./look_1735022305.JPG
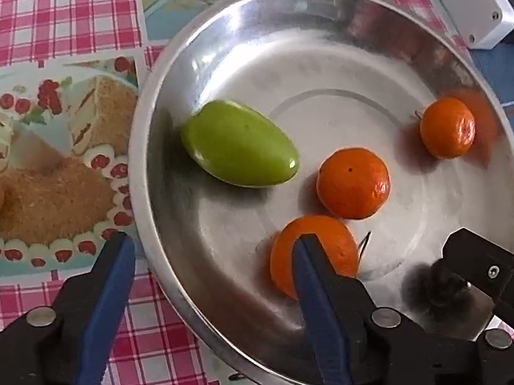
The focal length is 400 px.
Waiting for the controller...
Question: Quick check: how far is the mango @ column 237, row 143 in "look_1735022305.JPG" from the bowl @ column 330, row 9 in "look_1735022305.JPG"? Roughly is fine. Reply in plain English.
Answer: Looks like 117 mm.

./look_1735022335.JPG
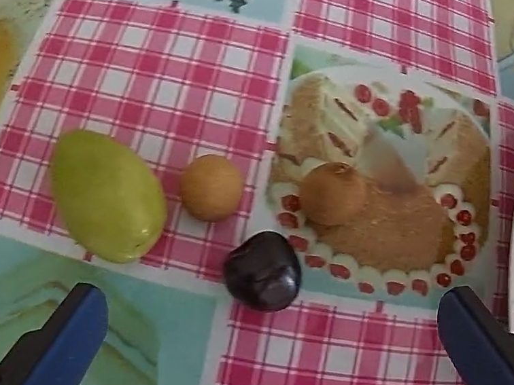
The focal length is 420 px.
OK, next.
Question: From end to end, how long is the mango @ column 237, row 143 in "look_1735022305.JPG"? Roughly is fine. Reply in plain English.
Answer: 55 mm.

